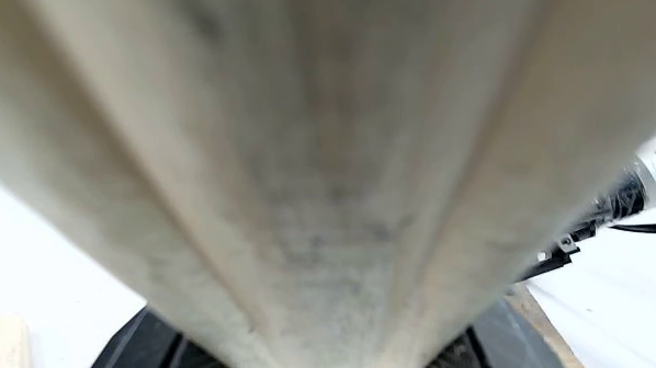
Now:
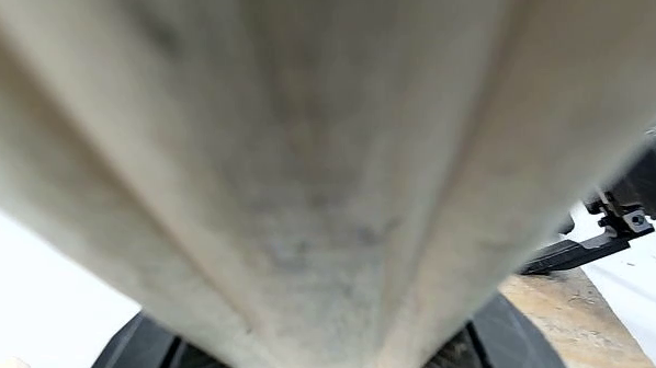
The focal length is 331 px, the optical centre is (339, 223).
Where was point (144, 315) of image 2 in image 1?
on the gripper
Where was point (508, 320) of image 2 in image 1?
on the gripper
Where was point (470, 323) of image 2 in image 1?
on the gripper
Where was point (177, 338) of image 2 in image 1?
on the gripper
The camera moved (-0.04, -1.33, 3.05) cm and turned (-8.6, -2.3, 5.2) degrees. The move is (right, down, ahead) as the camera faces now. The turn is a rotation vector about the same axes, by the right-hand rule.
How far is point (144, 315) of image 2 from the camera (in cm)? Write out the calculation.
Same point in image 1: it moves with the camera, so can't triangulate
Depth ≈ 6.3 cm
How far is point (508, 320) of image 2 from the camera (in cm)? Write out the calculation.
Same point in image 1: it moves with the camera, so can't triangulate
Depth ≈ 6.1 cm
